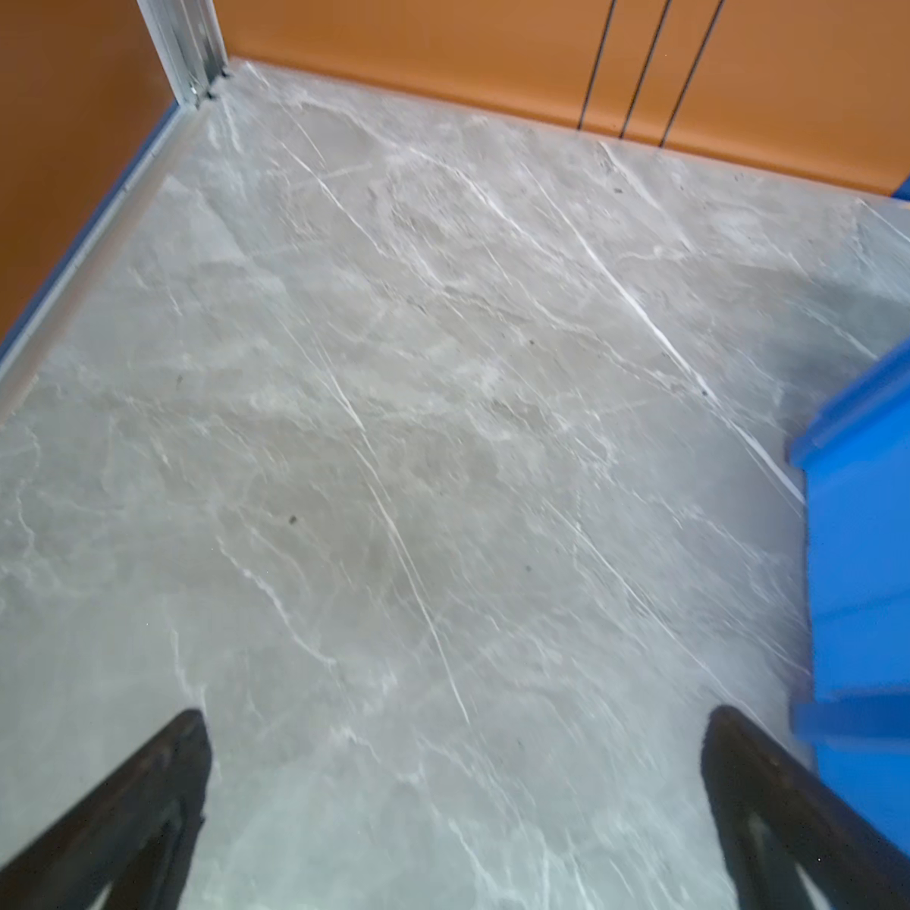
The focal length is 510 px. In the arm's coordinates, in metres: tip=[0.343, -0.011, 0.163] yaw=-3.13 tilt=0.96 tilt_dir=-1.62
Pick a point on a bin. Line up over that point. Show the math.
Bin: pixel (892, 552)
Going straight down, the gripper lands at: (429, 740)
Error right in the image ~ 0.189 m
Error up in the image ~ 0.064 m
Image right, in the arm's axes = (cos(yaw), sin(yaw)) = (cos(-3.13), sin(-3.13)) = (-1.000, -0.012)
Image up, in the arm's axes = (-sin(yaw), cos(yaw)) = (0.012, -1.000)
Move = error right * image right + error up * image up = 0.189 * (-1.000, -0.012) + 0.064 * (0.012, -1.000) = (-0.188, -0.066) m
Goal = tip + move = (0.343, -0.011) + (-0.188, -0.066) = (0.155, -0.077) m
Distance to move = sqrt((-0.188)**2 + (-0.066)**2) = 0.199 m
Lined up before moving (within 0.02 m)? 0.199 >= 0.02, so no
